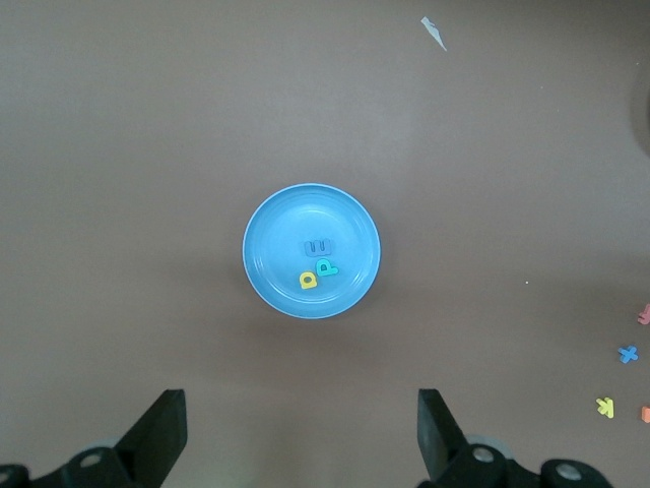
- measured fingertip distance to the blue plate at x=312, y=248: 43 cm
